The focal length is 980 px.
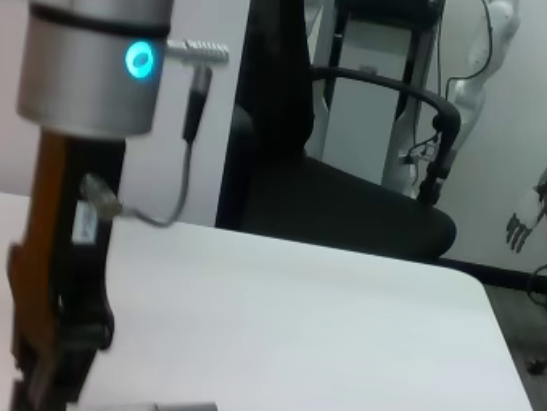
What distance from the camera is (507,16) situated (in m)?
2.32

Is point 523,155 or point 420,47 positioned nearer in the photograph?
point 420,47

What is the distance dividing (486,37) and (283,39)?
23.55 inches

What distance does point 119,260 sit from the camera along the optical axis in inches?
28.60

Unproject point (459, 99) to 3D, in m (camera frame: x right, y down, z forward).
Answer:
(0.452, -0.258, 2.356)

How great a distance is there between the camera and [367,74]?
229.1 centimetres

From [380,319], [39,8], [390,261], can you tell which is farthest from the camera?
[390,261]

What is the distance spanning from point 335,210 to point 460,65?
3.125ft

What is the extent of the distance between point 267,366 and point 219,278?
134 mm

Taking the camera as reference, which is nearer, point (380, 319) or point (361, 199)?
point (380, 319)

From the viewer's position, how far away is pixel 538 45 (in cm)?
279.6

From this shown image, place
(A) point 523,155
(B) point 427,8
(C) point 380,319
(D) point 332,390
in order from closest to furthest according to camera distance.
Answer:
(D) point 332,390
(C) point 380,319
(B) point 427,8
(A) point 523,155

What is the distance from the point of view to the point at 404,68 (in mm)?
2629

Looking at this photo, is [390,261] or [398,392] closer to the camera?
[398,392]

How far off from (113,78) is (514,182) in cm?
268.7

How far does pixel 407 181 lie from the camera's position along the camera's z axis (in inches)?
103.32

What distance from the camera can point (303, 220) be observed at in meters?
1.87

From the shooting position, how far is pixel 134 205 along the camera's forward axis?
880 millimetres

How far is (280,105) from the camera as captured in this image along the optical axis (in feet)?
6.77

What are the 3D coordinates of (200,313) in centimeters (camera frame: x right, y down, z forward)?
(-4.8, 7.1, 65.8)

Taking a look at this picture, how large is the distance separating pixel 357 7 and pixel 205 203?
1.71 metres

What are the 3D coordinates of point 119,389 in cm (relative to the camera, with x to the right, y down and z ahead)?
(-8.3, 10.0, 54.8)

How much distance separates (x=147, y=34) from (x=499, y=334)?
16.38 inches
